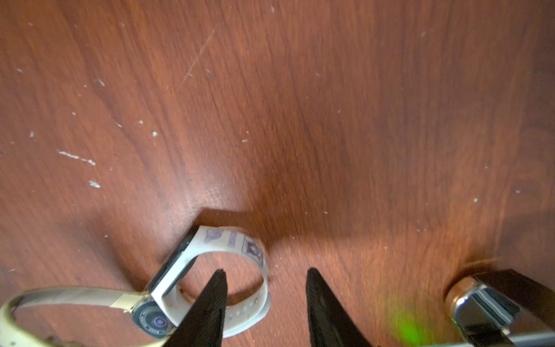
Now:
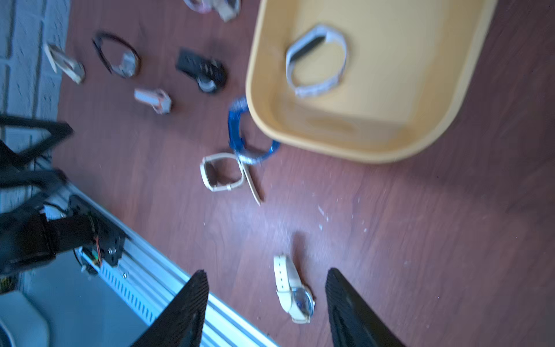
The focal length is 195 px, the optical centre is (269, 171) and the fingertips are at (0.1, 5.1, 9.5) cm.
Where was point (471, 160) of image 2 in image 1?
out of view
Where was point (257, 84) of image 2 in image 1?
out of view
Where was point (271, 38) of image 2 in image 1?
out of view
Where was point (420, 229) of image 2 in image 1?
[224, 60]
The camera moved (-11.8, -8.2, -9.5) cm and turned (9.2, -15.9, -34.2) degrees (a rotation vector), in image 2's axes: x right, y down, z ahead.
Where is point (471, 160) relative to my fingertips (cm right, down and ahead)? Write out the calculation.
In image 1: out of view, so can't triangulate
Estimated depth ≈ 17.4 cm
Right of the camera = (x - centre x) * depth / focal length = (471 - 269) * 17.4 / 195 = 18.0 cm
Down from the camera = (y - centre y) * depth / focal length = (160 - 171) * 17.4 / 195 = -1.0 cm
From the fingertips = (right, down, depth) - fingertips = (18.0, -1.0, 17.4) - (0.1, 5.1, 9.5) = (17.9, -6.1, 7.9) cm
Between the fingers? no
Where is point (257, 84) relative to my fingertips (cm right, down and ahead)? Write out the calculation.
In image 1: out of view, so can't triangulate
Estimated depth ≈ 19.5 cm
Right of the camera ≈ -1.2 cm
Down from the camera ≈ -8.1 cm
From the fingertips = (right, down, depth) - fingertips = (-1.2, -8.1, 19.5) - (0.1, 5.1, 9.5) = (-1.3, -13.2, 10.0) cm
Between the fingers? no
